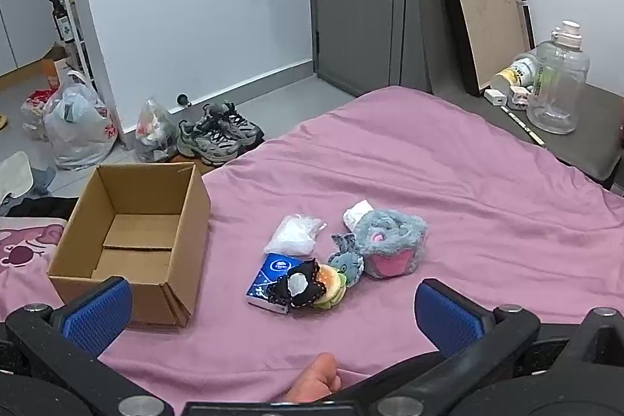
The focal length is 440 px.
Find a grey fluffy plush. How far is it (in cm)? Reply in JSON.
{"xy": [393, 243], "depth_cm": 48.2}
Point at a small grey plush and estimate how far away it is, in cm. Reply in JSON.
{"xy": [347, 252], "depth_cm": 51.4}
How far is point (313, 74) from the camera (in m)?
1.967
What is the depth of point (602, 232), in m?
0.492
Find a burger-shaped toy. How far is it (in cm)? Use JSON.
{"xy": [331, 286], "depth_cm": 47.7}
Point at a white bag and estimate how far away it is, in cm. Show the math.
Location: (292, 234)
Edge pixels: (293, 257), (296, 214)
Apparent size = √((296 - 293)² + (257 - 214)²) = 43 px
Real size ≈ 5.8 cm
Depth = focal length × real size / apparent size = 440 × 5.8 / 43 = 59.3 cm
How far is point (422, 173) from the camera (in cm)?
65.3
